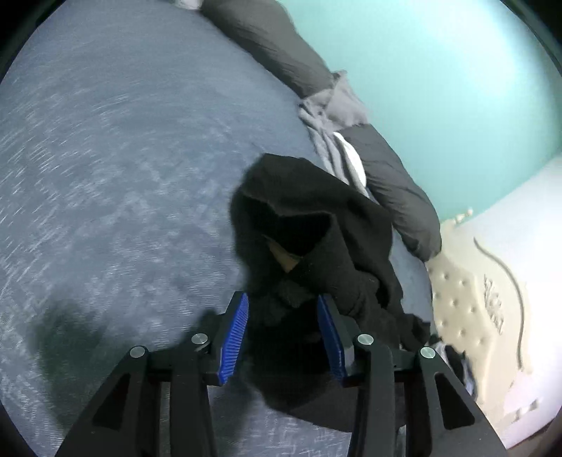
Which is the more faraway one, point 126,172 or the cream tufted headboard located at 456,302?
cream tufted headboard located at 456,302
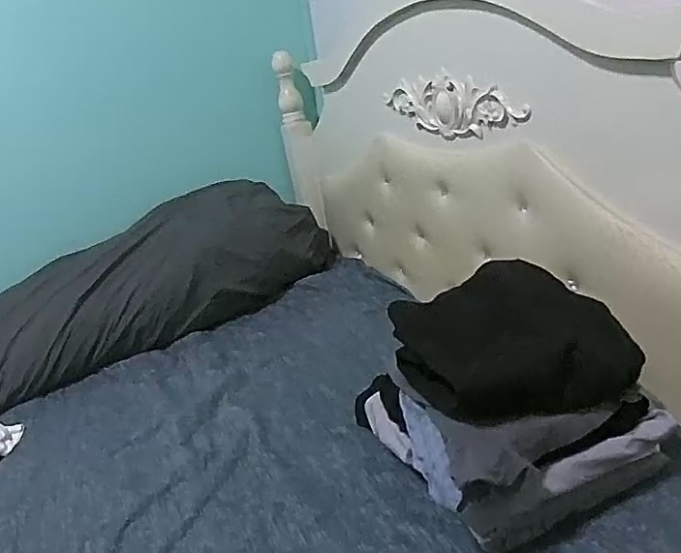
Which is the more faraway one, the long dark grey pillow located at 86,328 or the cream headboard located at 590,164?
long dark grey pillow
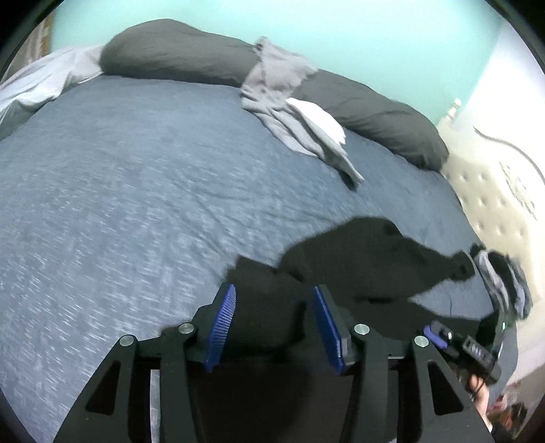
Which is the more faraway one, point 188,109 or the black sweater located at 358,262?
point 188,109
